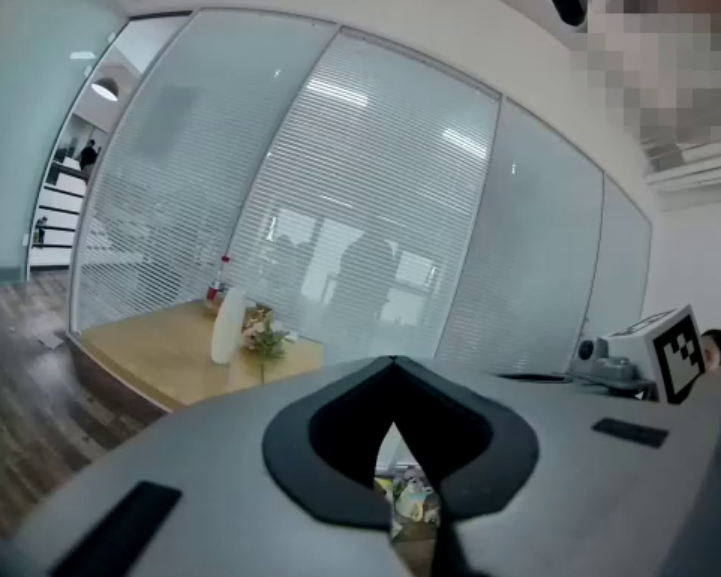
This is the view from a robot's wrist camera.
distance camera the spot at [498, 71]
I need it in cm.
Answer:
86.4 cm
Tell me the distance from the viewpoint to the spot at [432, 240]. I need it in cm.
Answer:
99.3 cm
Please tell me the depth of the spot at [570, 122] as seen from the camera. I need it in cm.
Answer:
91.4 cm
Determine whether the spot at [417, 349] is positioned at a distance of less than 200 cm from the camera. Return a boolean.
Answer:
true
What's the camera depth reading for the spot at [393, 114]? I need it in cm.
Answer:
92.1 cm
